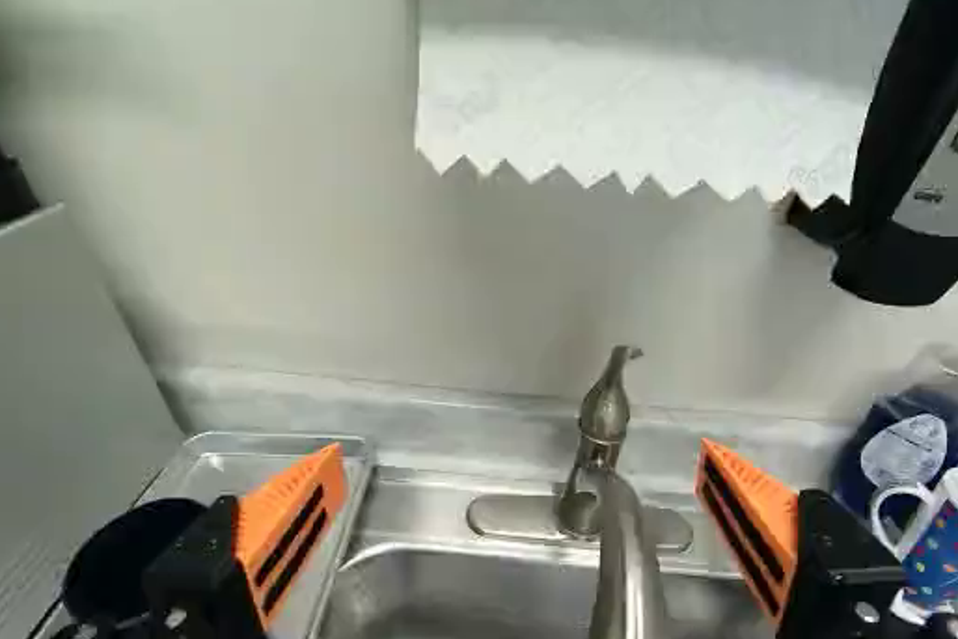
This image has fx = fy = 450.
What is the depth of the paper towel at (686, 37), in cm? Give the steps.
Actual size ≈ 19.1 cm
Opposite edges: (420, 20), (885, 51)
Apparent size = √((885 - 420)² + (51 - 20)²) = 466 px
Distance = focal length · actual size / apparent size = 450 · 19.1 / 466 = 18.4 cm
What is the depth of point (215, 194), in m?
0.425
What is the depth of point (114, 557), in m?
0.304
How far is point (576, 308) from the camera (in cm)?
48.0
